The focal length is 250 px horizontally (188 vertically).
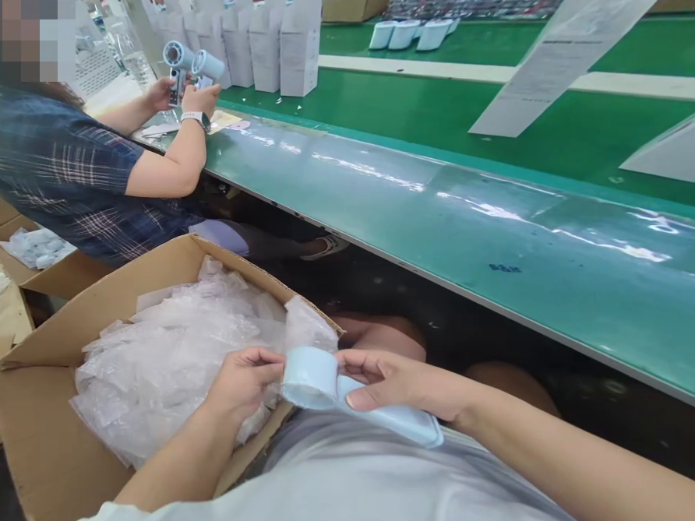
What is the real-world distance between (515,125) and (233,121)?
0.555 metres

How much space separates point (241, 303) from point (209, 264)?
175 mm

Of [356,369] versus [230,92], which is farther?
[230,92]

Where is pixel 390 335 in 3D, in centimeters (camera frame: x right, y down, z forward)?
(7.4, 20.1, 59.6)

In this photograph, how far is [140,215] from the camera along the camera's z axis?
0.456m

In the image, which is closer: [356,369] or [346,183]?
[356,369]

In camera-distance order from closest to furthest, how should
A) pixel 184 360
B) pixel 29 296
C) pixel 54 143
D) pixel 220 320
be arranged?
pixel 54 143
pixel 184 360
pixel 220 320
pixel 29 296

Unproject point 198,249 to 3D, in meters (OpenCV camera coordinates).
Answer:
(-0.357, -0.039, 0.545)

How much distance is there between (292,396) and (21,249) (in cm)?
152.6

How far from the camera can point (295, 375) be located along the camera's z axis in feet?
0.861

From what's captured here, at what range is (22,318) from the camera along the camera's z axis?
65.7 cm

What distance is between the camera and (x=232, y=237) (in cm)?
68.6

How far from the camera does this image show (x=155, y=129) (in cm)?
53.0

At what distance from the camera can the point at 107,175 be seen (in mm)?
299

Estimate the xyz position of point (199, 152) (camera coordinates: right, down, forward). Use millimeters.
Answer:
(-298, -317, 458)

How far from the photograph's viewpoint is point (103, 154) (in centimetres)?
27.8

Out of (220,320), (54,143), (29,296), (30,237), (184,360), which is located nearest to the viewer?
(54,143)

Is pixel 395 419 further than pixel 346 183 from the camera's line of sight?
No

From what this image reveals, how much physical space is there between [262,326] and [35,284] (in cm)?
100.5

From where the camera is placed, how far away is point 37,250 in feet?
2.307

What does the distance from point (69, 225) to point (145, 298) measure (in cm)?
31.3

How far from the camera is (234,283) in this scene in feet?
2.164

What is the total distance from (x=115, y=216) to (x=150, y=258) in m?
0.157
